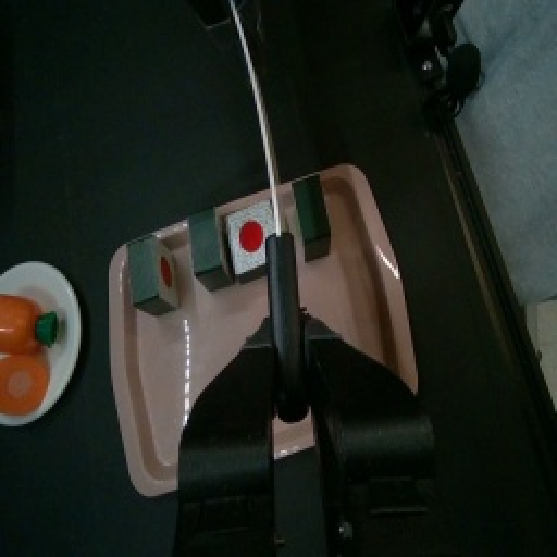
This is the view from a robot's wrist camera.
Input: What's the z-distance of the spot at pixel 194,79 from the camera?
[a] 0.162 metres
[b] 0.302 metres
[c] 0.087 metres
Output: b
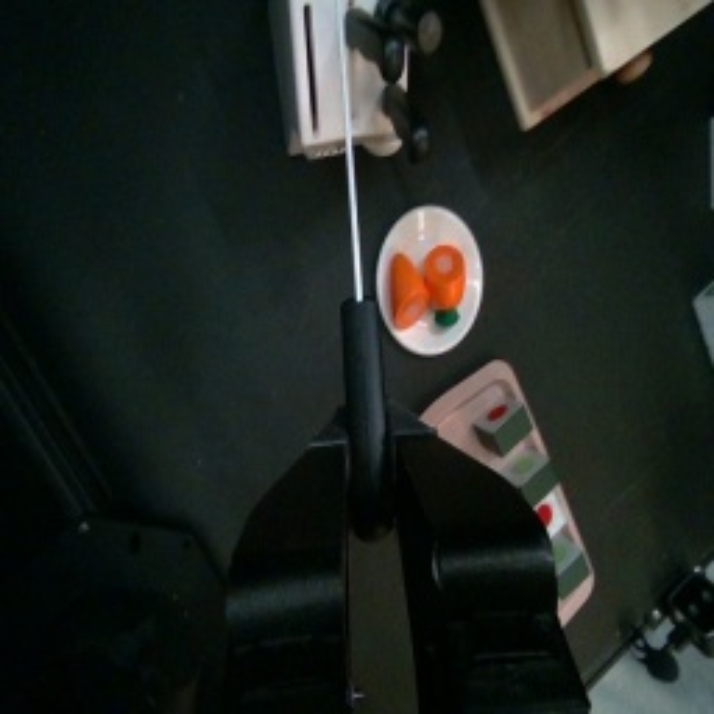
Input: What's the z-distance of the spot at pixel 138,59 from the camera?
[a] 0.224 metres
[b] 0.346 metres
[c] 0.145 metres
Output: b
